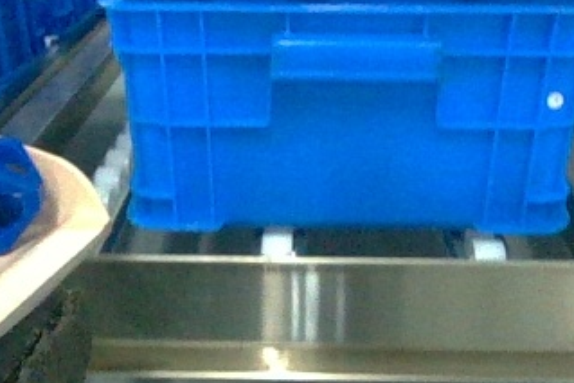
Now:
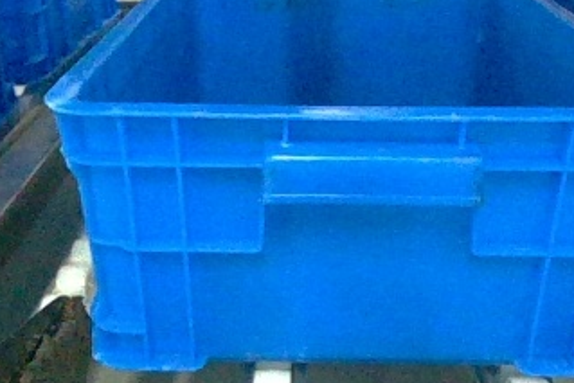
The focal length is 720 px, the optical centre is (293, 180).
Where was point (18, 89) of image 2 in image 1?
[47, 39]
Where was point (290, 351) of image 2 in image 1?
[292, 215]
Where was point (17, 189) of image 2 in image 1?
[55, 110]
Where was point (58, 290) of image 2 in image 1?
[94, 187]
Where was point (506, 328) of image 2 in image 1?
[466, 193]
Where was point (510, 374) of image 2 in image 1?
[471, 237]
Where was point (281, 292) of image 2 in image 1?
[284, 162]
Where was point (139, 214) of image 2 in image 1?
[171, 95]
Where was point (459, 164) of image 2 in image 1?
[423, 48]
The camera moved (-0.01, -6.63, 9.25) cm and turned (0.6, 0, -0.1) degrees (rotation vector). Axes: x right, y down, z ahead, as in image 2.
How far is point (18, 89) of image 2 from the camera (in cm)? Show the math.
Same point in image 1: (47, 39)
Lens distortion: small
With the camera's turn undone = (47, 39) rotated by (-0.6, 0, 0.1) degrees = (48, 46)
Parallax in y = 46 - 89 = -43 px
Pixels from centre = 46 - 180 = -134 px
Depth = (focal length * move down - pixels from centre * move ahead) / parallax = (720 * (-6.63) - (-134) * 9.25) / (-43) = (-4773.6 - (-1239.5)) / (-43) = -3534.1 / (-43) = 82.2 cm
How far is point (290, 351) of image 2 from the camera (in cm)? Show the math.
Same point in image 1: (292, 215)
Lens distortion: small
With the camera's turn undone = (292, 215) rotated by (-0.6, 0, 0.1) degrees = (292, 223)
Parallax in y = 223 - 351 = -128 px
Pixels from centre = 223 - 180 = 43 px
Depth = (focal length * move down - pixels from centre * move ahead) / parallax = (720 * (-6.63) - 43 * 9.25) / (-128) = (-4773.6 - 397.75) / (-128) = -5171.35 / (-128) = 40.4 cm
